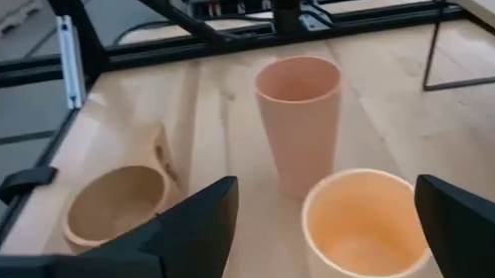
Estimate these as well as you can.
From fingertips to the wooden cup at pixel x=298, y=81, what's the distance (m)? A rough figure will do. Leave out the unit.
0.22
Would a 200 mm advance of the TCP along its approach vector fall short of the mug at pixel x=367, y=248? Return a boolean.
false
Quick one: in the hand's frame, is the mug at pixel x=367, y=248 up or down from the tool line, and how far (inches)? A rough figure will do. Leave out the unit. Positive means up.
-5
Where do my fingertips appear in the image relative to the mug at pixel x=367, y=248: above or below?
above
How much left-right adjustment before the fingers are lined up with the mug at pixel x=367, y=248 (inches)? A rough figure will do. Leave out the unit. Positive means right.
2
